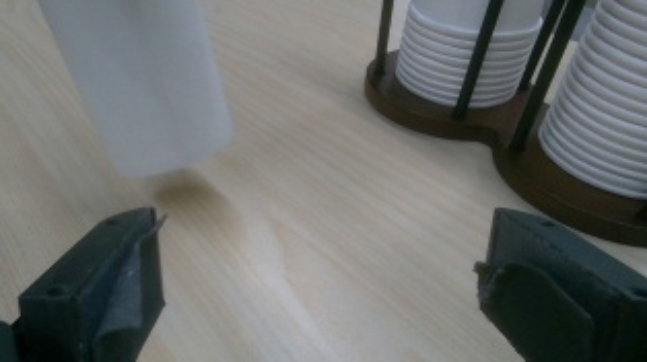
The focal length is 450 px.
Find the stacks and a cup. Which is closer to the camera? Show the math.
Stacks: at (464, 38), depth ~ 23.6 cm
Cup: at (139, 68), depth ~ 15.5 cm
Comparison: 15.5 < 23.6
Answer: cup
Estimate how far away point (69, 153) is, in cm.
24.0
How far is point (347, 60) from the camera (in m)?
0.333
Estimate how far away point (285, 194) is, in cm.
21.9
